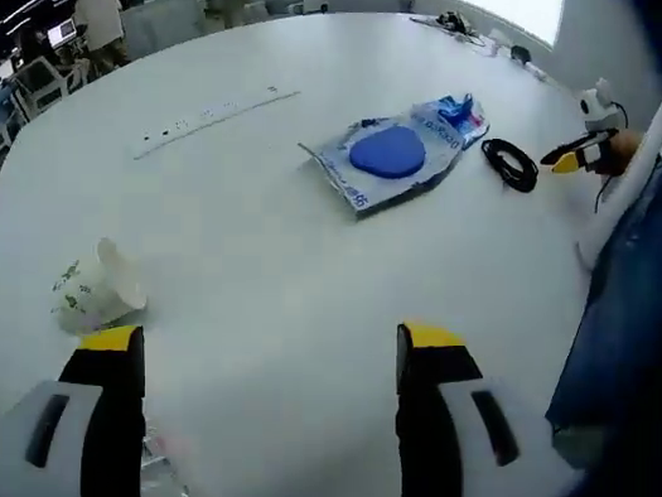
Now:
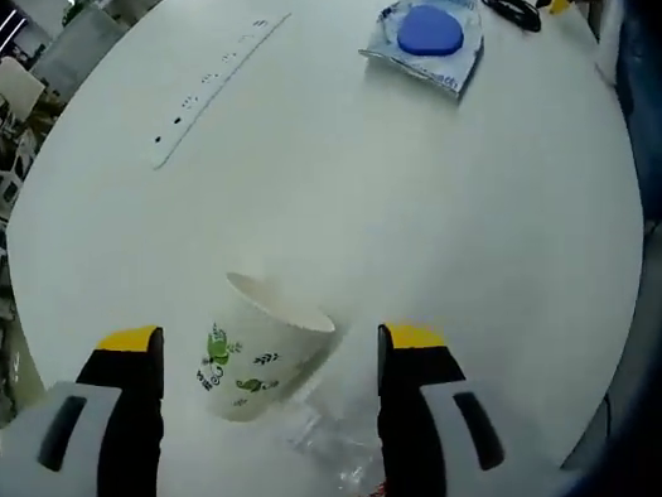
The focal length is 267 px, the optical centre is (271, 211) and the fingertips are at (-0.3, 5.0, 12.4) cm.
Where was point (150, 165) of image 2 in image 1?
[131, 154]
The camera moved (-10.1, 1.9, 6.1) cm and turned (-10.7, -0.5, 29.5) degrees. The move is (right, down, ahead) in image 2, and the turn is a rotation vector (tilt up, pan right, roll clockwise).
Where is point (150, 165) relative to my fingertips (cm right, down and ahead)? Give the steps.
Same point in image 1: (131, 154)
Lens distortion: too large to triangulate
Depth by eye ~ 28.9 cm
Right of the camera ~ -14.2 cm
Down from the camera ~ -5.4 cm
Offset = (right, down, depth) - fingertips = (-14.2, -5.4, 28.9) - (-0.3, 5.0, 12.4) = (-13.9, -10.4, 16.5) cm
If I closed now, would that point be between the fingertips? no
